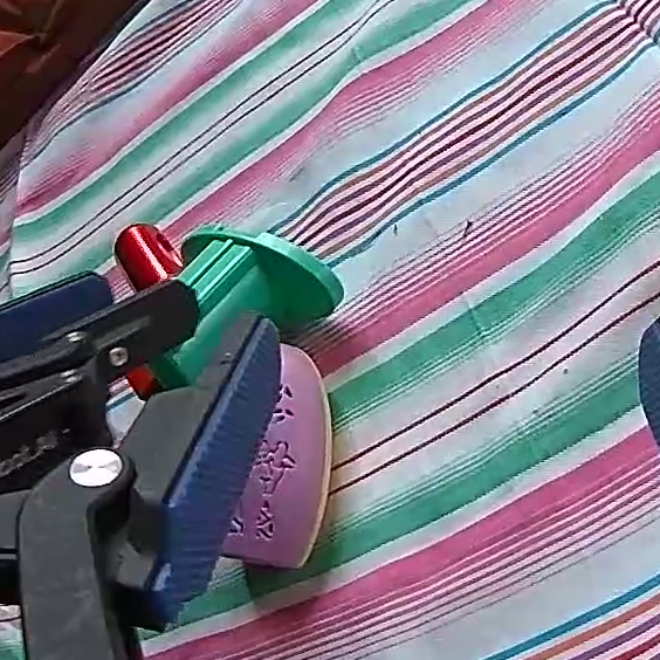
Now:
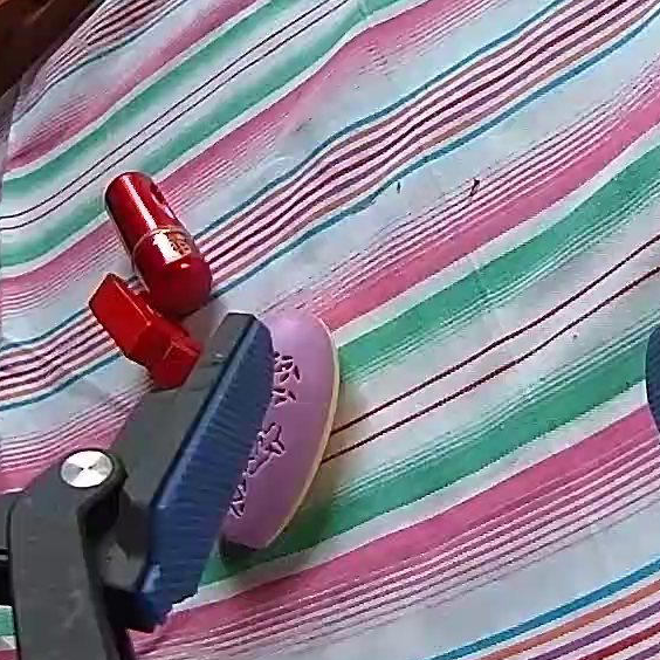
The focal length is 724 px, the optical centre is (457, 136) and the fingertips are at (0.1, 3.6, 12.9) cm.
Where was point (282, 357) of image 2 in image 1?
[285, 385]
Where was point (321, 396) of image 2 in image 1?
[319, 435]
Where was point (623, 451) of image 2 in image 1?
[612, 478]
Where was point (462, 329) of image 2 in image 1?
[458, 366]
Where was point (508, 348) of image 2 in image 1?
[501, 383]
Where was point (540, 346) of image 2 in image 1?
[531, 381]
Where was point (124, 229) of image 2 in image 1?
[133, 275]
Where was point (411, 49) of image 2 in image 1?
[405, 94]
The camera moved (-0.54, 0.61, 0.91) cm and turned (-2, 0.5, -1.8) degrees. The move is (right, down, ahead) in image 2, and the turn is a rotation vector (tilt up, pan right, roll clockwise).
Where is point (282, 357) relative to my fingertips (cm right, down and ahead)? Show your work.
Same point in image 1: (285, 385)
Lens distortion: too large to triangulate
Estimated depth ≈ 20.0 cm
Right of the camera ≈ -5.1 cm
Down from the camera ≈ 6.5 cm
Offset = (right, down, depth) - fingertips = (-5.1, 6.5, 20.0) - (0.1, 3.6, 12.9) = (-5.2, 2.9, 7.1) cm
Would closing now pinch that exact spot? no
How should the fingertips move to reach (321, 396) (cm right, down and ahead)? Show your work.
Same point in image 1: (319, 435)
Lens distortion: too large to triangulate
Estimated depth ≈ 19.7 cm
Right of the camera ≈ -3.9 cm
Down from the camera ≈ 7.5 cm
Offset = (right, down, depth) - fingertips = (-3.9, 7.5, 19.7) - (0.1, 3.6, 12.9) = (-4.0, 3.9, 6.8) cm
Would closing now pinch that exact spot? no
